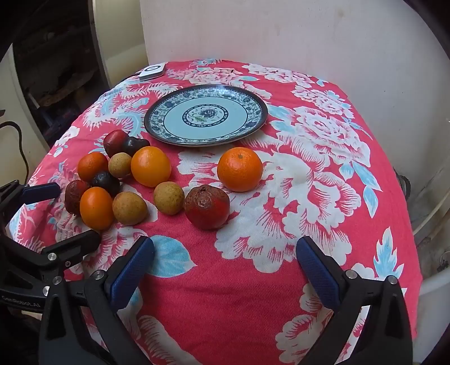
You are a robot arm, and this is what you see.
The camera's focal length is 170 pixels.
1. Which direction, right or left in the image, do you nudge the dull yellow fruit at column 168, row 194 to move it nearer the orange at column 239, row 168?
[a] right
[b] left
a
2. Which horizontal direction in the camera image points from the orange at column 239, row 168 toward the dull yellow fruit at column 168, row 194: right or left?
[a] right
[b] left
b
